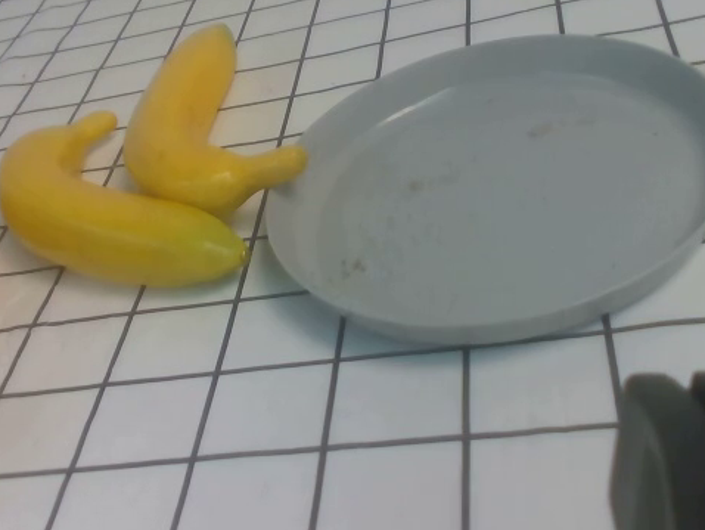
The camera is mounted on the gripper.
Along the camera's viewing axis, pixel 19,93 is 58.9 centimetres out.
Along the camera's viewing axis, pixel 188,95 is 46.1 centimetres out.
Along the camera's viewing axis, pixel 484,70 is 43.7 centimetres out.
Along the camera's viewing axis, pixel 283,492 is 29.6 centimetres out.
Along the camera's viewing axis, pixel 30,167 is 42.9 centimetres out.
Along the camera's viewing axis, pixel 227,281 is 39.0 centimetres out.
